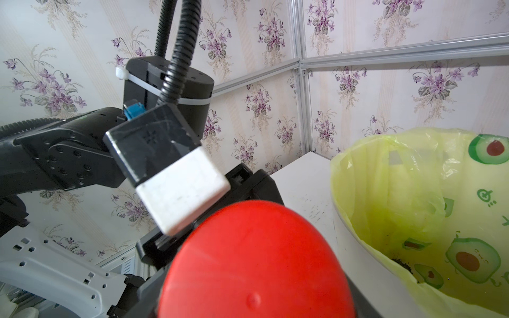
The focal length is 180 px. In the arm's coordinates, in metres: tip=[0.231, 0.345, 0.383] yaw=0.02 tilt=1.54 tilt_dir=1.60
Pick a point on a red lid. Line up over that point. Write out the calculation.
Red lid: pixel (241, 262)
Where the gripper would land: (257, 259)
Gap right in the image ≈ 0.003 m
Gap up in the image ≈ -0.023 m
Image right, in the arm's axes = (cos(yaw), sin(yaw)) = (cos(0.02), sin(0.02)) = (1.000, 0.020)
Image up, in the arm's axes = (-sin(yaw), cos(yaw)) = (-0.020, 1.000)
Move = gap right × image right + gap up × image up = 0.003 × (1.000, 0.020) + (-0.023) × (-0.020, 1.000) = (0.003, -0.023) m
New position = tip + move = (0.231, 0.345) + (0.003, -0.023) = (0.234, 0.322) m
Length of the move = √(0.003² + (-0.023)²) = 0.023 m
Already lined up (within 0.02 m)? 0.023 ≥ 0.02, so no
